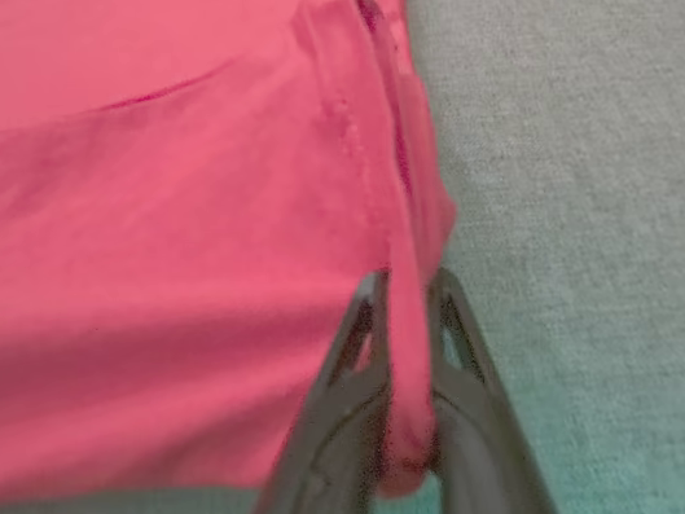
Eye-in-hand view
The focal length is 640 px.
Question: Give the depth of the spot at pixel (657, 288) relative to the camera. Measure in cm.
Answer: about 13.7 cm

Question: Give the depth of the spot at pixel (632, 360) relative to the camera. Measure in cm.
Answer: about 12.8 cm

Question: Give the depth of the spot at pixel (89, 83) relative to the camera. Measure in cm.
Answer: about 18.4 cm

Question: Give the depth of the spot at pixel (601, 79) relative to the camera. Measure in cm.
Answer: about 17.5 cm

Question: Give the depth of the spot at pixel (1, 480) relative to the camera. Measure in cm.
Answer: about 11.9 cm

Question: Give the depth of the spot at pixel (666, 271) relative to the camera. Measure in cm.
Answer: about 13.9 cm

